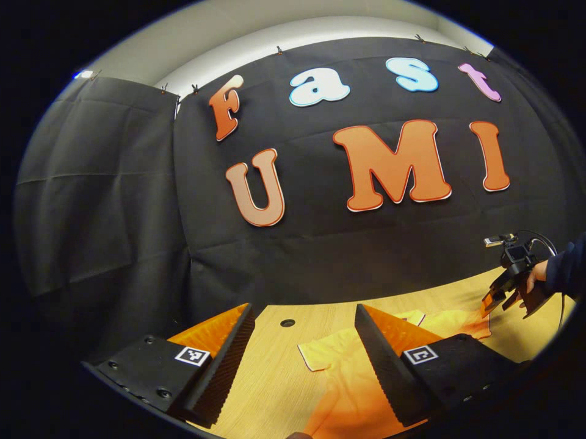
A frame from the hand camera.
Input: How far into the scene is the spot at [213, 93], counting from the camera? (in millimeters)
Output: 836
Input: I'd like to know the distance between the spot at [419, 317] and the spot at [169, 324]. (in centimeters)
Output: 98.3
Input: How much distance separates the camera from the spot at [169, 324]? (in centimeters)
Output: 62.0
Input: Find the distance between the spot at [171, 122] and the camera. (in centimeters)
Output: 90.5
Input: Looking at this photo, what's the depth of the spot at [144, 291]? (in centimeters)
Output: 59.1
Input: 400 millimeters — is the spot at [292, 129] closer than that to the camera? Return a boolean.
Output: False
